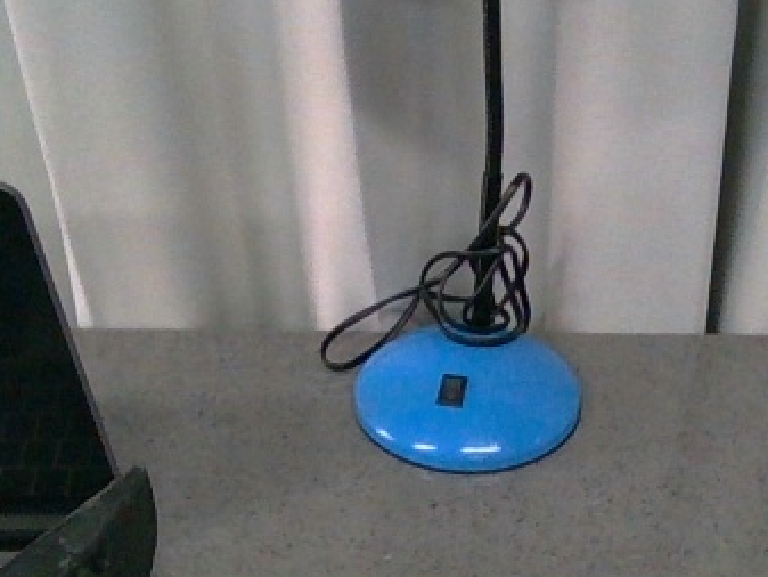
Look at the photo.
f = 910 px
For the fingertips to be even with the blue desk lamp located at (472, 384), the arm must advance 0.356 m.
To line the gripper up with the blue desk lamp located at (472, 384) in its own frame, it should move 0.012 m to the right and 0.242 m down.
